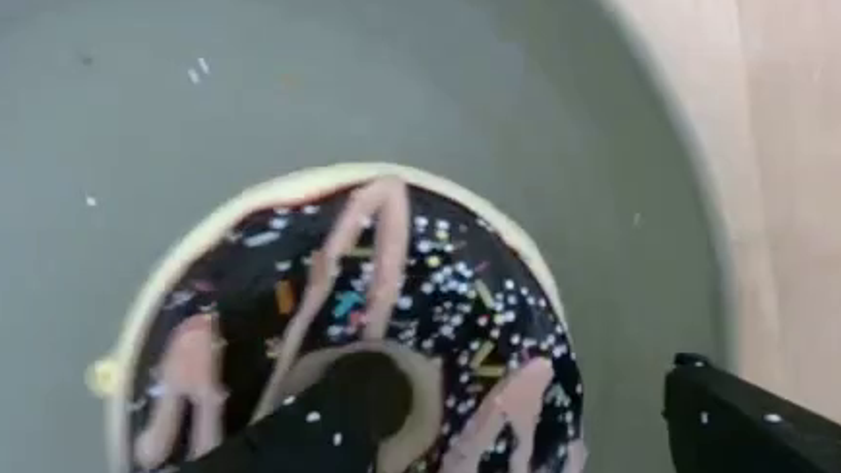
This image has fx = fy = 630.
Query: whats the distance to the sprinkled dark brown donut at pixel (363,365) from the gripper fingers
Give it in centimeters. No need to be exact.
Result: 3 centimeters
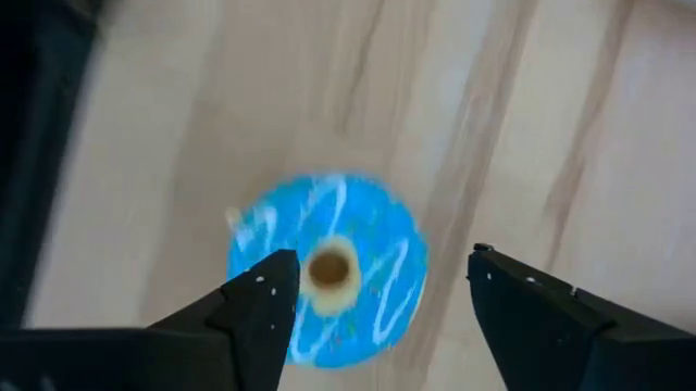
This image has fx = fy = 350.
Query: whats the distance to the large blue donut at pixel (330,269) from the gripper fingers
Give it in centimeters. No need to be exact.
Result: 4 centimeters
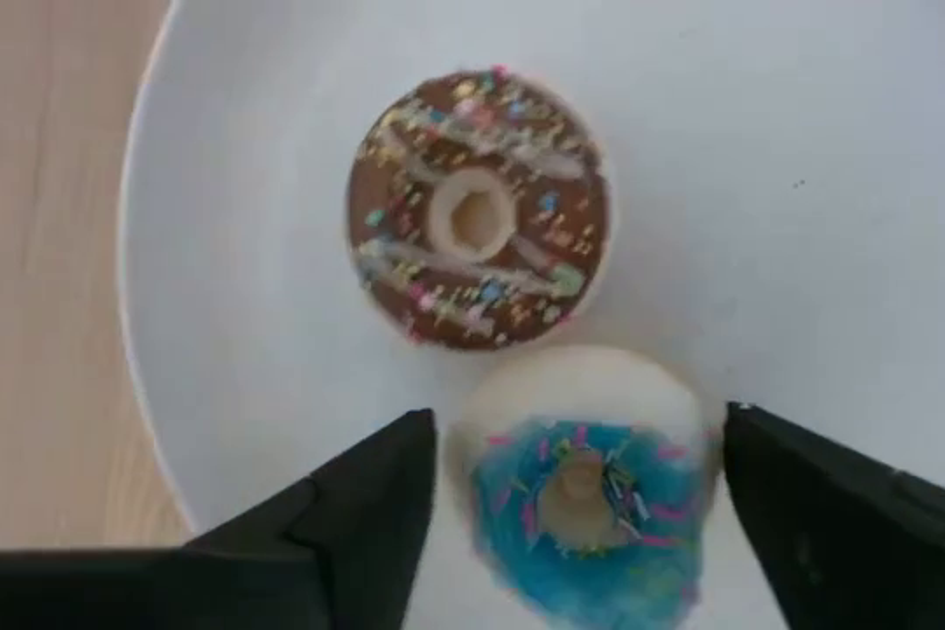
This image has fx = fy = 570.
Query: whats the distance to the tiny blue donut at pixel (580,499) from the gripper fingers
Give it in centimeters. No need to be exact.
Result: 2 centimeters
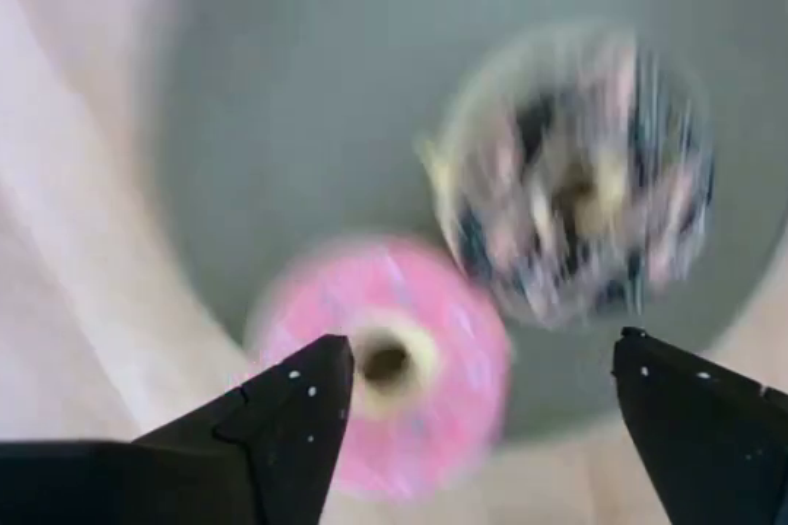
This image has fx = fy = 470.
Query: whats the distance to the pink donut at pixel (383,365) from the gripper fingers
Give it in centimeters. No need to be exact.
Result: 6 centimeters
